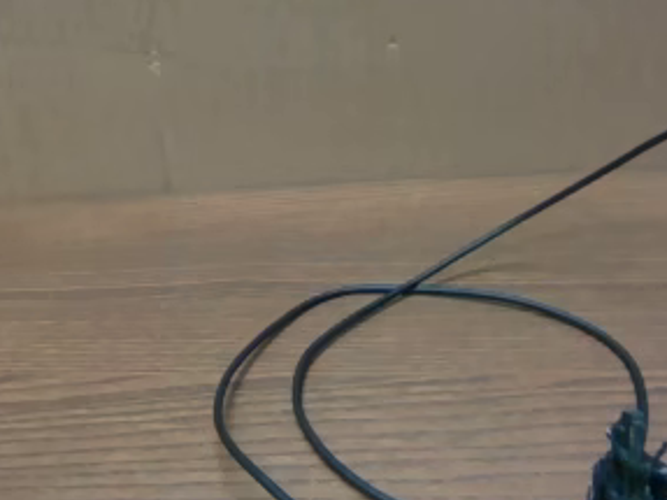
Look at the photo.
[request] Find out if the surface at (x=77, y=354) is farther than 800 millimetres from the camera
[reply] Nope.
[request] How far off is the surface at (x=29, y=236) from whoever took this picture? Answer in millimetres.
[reply] 591
[request] The surface at (x=405, y=312) is it farther from camera than the surface at (x=10, y=236)?
[reply] Nope.
[request] What depth would a depth sensor at the camera report for the surface at (x=624, y=61)? Answer in millimetres.
[reply] 587
[request] Let me know the depth of the surface at (x=124, y=52). Answer in millimetres.
[reply] 598
